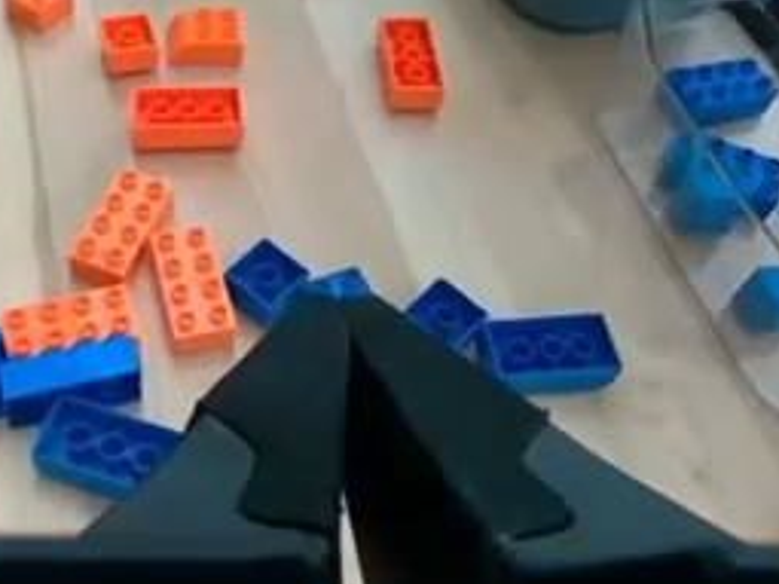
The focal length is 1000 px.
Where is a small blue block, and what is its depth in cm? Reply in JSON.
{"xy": [548, 353], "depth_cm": 49.1}
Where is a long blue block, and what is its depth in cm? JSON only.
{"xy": [87, 368], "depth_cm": 45.6}
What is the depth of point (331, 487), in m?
0.064
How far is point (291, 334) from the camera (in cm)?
9.2
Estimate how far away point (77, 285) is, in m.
0.518
